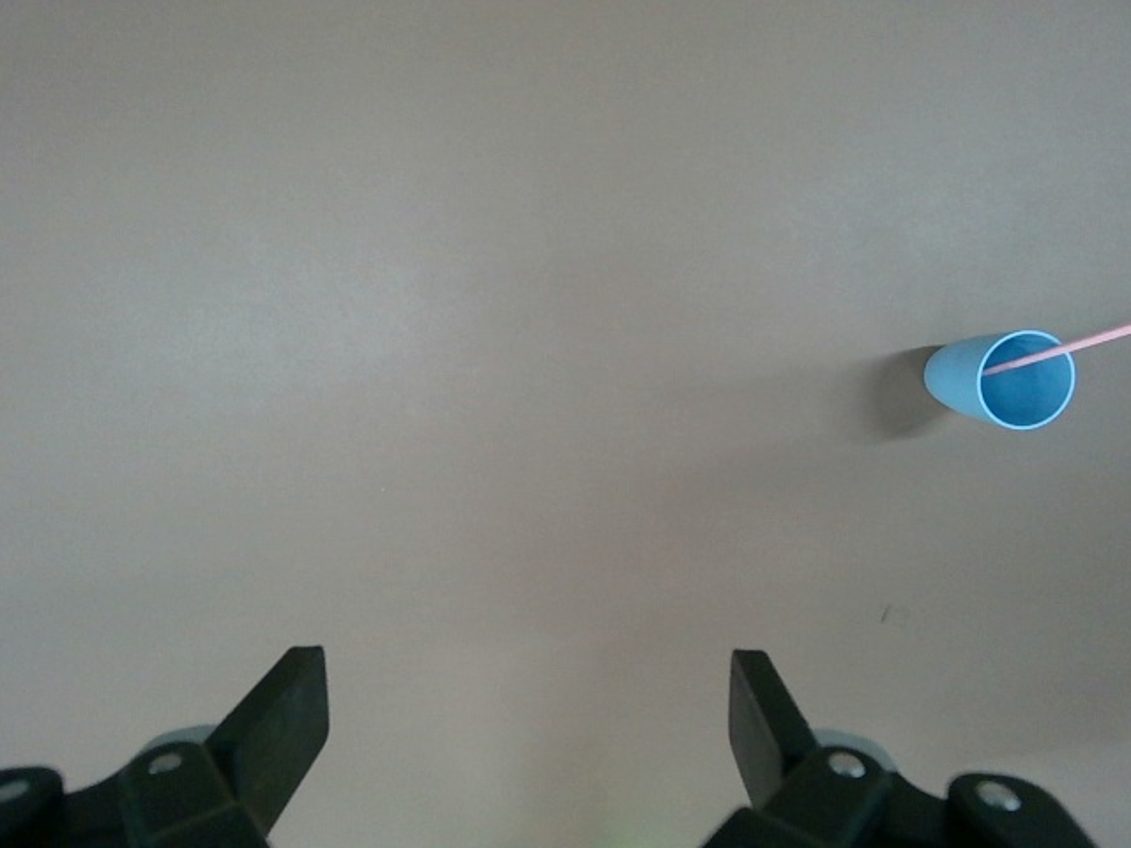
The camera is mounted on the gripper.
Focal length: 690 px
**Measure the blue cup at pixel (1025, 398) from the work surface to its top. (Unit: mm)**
100

